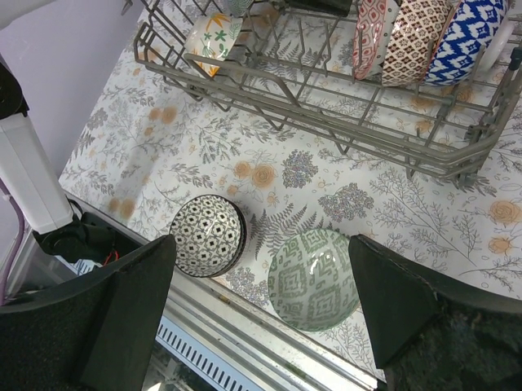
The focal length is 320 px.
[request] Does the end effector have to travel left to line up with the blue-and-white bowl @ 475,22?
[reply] Nope.
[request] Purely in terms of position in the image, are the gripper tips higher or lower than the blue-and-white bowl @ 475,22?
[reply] Lower.
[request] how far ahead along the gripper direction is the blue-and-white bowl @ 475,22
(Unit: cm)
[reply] 23.6 cm.
